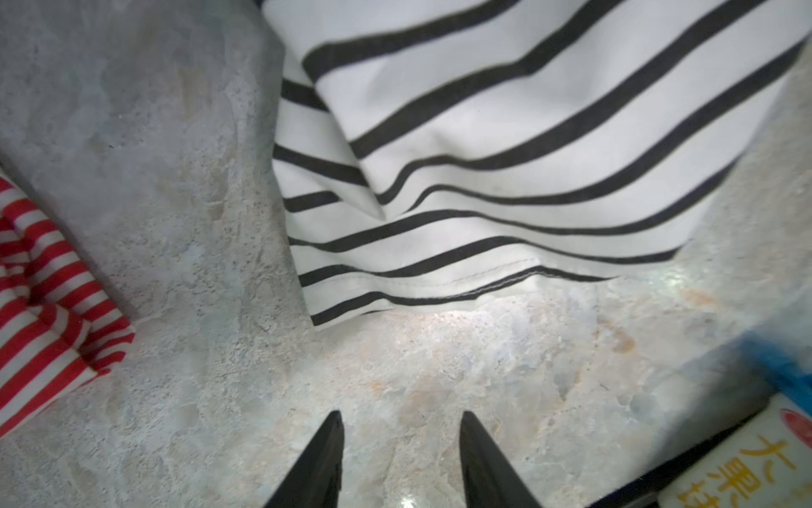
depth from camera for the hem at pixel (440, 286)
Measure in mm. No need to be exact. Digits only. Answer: 132
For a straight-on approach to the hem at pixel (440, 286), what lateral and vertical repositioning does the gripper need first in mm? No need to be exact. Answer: right: 19 / up: 18
